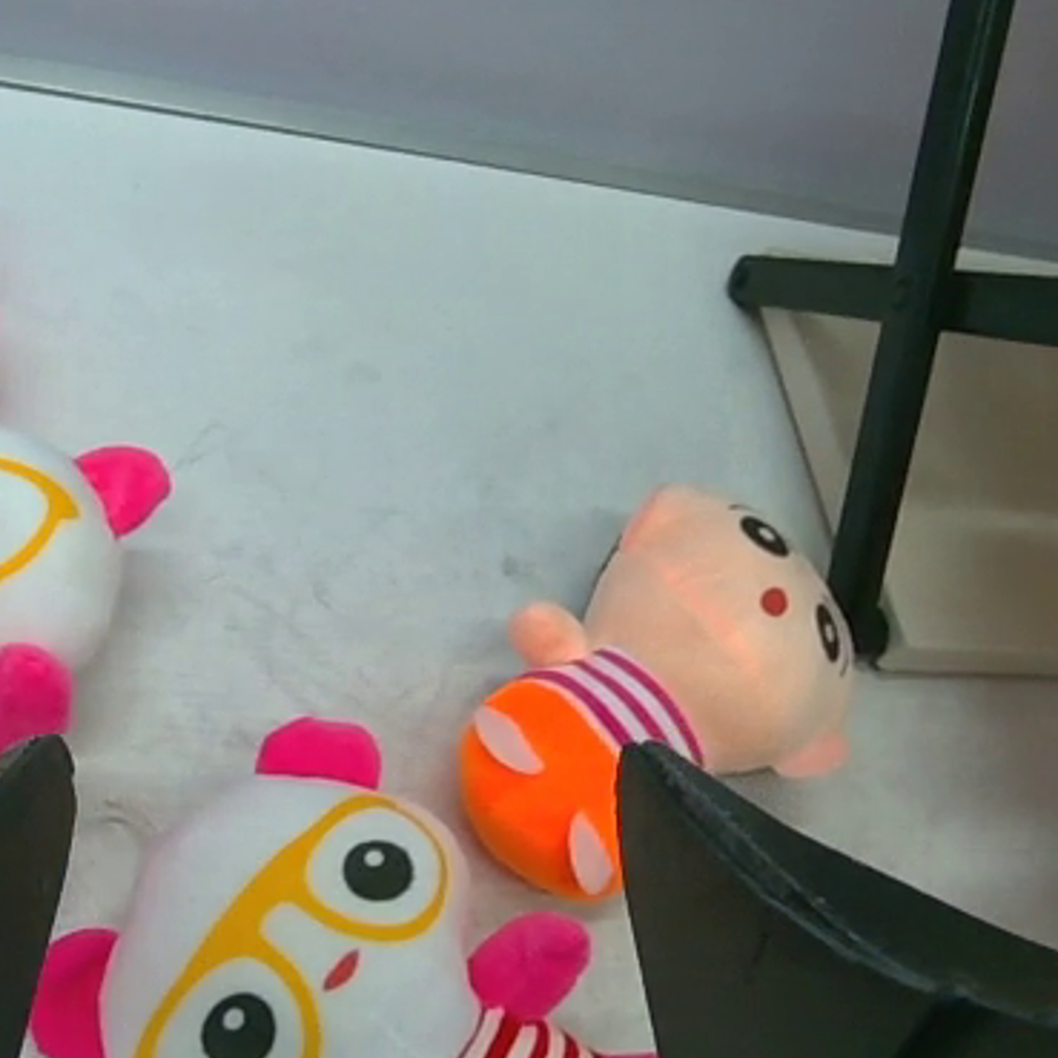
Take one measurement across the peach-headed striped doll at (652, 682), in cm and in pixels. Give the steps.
Physical span ≈ 15.9 cm
Edge pixels: (462, 792), (823, 585)
Span in pixels = √((823 - 462)² + (792 - 585)²) = 416 px
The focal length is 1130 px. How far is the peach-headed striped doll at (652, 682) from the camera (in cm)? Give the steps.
Depth = focal length · physical span / span in pixels = 1130 · 15.9 / 416 = 43.2 cm
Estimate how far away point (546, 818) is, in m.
0.38
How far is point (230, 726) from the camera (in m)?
0.43
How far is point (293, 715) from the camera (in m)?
0.44
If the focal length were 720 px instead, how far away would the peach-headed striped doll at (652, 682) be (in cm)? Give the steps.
Depth = focal length · physical span / span in pixels = 720 · 15.9 / 416 = 27.5 cm
